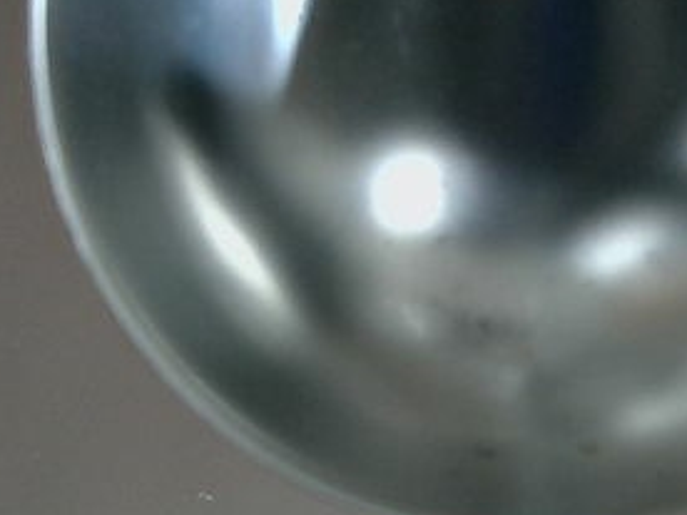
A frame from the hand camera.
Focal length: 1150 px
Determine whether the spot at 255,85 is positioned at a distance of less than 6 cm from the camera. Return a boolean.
false
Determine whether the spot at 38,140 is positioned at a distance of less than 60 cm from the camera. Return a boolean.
true
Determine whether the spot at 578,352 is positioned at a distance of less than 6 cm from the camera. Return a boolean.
false
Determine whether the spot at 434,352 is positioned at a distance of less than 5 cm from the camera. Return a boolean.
false
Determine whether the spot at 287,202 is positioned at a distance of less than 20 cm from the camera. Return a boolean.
true
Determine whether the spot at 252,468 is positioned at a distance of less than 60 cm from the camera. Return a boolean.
true
